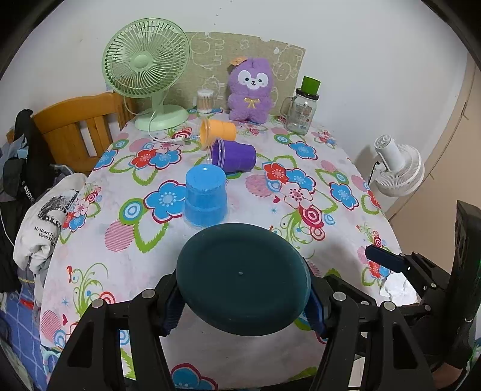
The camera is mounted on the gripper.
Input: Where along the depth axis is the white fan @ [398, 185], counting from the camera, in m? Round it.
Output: 0.56 metres.
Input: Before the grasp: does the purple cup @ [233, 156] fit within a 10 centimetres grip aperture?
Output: Yes.
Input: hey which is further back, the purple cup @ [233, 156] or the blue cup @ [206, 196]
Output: The purple cup.
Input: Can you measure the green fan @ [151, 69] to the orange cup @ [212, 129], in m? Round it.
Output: 0.21 metres.
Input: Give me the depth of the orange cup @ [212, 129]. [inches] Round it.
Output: 14 inches.
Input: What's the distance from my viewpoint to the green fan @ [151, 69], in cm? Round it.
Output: 28 centimetres.
